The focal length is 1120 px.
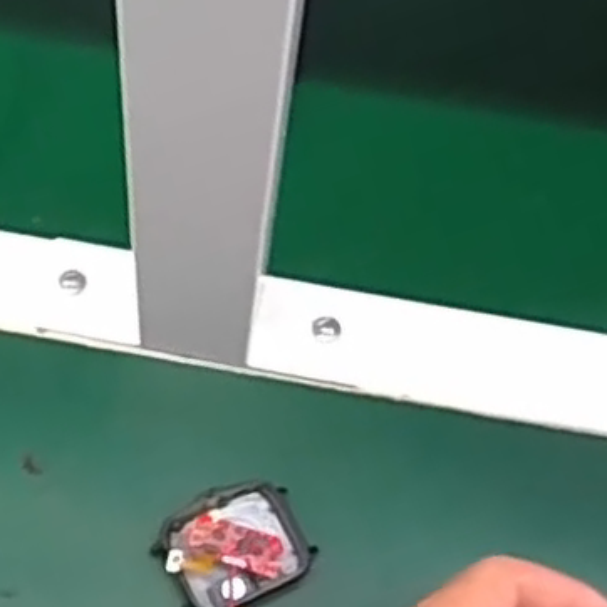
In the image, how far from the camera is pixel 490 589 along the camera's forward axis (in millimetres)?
311

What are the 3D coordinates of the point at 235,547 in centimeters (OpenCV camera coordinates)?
(-2.2, 7.8, 35.5)

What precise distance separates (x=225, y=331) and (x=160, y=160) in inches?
3.52

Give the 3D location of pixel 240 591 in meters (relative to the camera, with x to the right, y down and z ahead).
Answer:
(-0.020, 0.092, 0.352)

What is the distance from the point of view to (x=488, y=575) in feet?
1.031

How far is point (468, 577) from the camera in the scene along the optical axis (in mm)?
313

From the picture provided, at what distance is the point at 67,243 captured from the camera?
417 mm

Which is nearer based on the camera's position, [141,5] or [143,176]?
[141,5]

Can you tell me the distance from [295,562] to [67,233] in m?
0.157

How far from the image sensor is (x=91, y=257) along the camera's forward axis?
1.359 ft

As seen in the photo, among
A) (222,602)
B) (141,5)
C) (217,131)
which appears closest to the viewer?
(141,5)

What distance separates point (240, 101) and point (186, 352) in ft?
0.442

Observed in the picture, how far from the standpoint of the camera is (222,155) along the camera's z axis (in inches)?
11.89

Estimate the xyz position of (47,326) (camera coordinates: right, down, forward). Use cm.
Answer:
(-9.3, 0.8, 40.3)

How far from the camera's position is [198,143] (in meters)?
0.299

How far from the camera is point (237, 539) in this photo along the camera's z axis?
356mm

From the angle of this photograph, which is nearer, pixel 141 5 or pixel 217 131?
pixel 141 5

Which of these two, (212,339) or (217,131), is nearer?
(217,131)

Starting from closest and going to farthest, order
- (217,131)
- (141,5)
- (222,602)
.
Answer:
(141,5), (217,131), (222,602)

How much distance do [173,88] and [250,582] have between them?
161mm

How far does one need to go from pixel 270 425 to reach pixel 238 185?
133mm

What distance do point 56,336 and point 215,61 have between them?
0.524 ft

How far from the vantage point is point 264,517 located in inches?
14.52
